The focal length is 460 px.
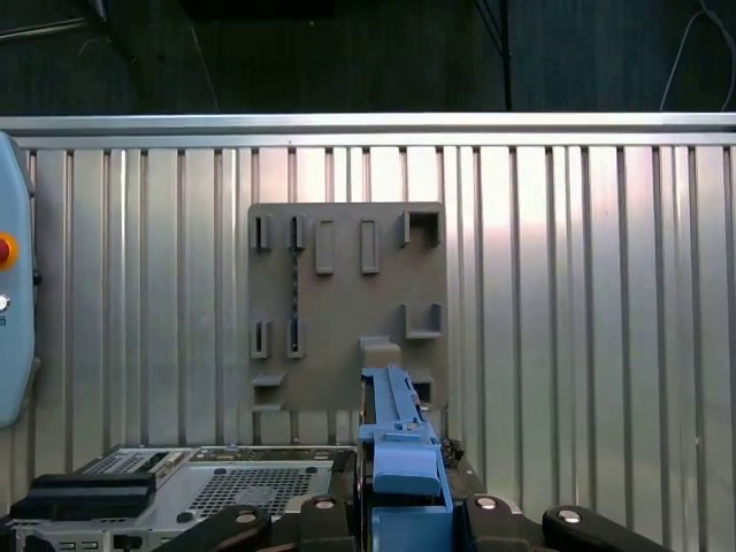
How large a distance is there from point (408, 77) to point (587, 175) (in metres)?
0.957

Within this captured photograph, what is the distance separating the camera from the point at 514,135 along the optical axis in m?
0.490

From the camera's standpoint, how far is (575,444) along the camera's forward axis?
0.486 m

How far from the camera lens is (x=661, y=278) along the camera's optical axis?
0.491 m

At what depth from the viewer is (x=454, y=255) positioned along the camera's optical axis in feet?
1.598

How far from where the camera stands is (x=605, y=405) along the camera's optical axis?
1.598ft

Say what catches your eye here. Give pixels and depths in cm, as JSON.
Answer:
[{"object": "disk", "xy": [397, 443], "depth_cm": 13.5}]

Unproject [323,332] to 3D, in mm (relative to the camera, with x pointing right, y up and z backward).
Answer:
(-46, -53, -473)

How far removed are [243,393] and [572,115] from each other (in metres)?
0.463

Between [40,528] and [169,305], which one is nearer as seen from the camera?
[40,528]

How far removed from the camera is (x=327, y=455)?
44.4cm

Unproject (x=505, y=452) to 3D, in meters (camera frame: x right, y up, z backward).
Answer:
(0.147, -0.183, -0.485)

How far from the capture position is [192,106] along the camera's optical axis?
1.312 metres

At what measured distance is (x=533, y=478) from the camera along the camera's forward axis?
1.590 feet

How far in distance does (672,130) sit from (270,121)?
0.437 meters

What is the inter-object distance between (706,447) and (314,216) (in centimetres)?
49.0

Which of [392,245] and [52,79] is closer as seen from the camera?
[392,245]

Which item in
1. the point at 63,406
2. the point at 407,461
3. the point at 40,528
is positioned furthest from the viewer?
the point at 63,406
